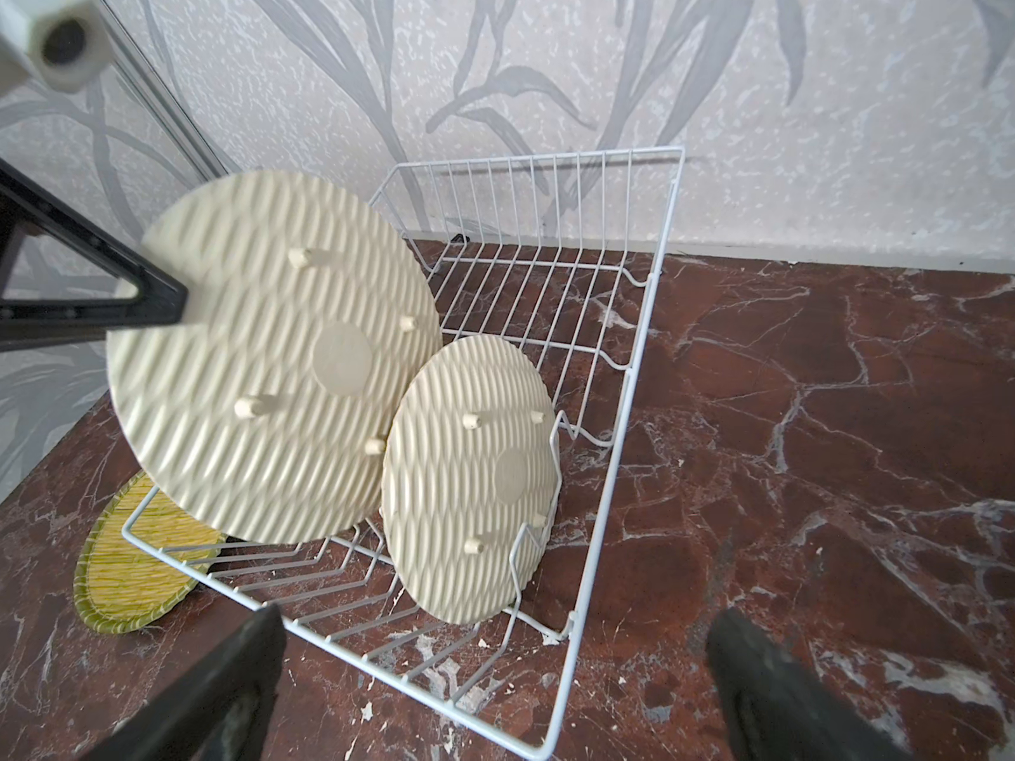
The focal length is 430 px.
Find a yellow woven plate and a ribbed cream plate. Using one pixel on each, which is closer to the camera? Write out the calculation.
Yellow woven plate: at (126, 588), depth ≈ 41.2 cm
Ribbed cream plate: at (257, 394), depth ≈ 19.2 cm
Depths: 19.2 < 41.2
Closer: ribbed cream plate
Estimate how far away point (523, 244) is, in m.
0.59
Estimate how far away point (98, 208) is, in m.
0.64
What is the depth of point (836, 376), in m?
0.36
